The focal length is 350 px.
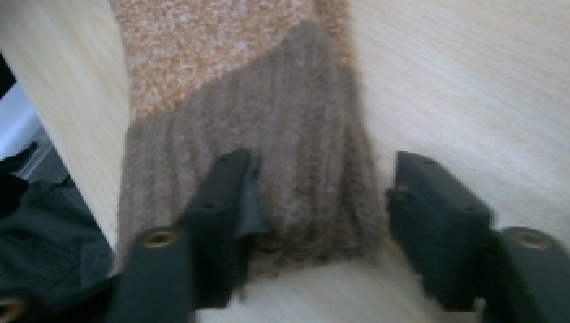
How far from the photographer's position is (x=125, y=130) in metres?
0.184

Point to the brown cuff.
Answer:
[272,122]

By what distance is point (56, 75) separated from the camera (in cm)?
22.6

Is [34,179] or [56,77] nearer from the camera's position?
[56,77]

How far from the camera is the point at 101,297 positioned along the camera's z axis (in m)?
0.063

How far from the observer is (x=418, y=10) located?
0.136 meters

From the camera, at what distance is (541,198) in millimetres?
102

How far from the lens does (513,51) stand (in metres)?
0.117

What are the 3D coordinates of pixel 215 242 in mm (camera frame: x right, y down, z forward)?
(-14, 16, 69)

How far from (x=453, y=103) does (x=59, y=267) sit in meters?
0.289

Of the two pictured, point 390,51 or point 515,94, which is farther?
point 390,51

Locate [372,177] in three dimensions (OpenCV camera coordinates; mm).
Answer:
(26, 5, 104)

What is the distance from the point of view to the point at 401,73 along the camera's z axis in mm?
131

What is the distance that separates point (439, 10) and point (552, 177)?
72mm

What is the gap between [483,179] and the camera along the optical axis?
0.110m

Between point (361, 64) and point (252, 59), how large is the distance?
49 millimetres

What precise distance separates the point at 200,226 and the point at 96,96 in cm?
17.0

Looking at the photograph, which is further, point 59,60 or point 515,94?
point 59,60
